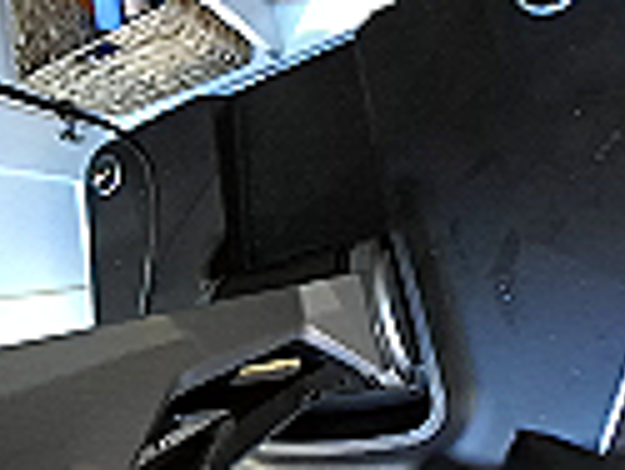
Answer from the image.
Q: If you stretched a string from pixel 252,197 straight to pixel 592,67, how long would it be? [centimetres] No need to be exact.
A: roughly 36 cm
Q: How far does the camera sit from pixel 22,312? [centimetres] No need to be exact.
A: roughly 62 cm
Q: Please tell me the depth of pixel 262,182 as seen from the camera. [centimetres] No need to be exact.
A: roughly 53 cm
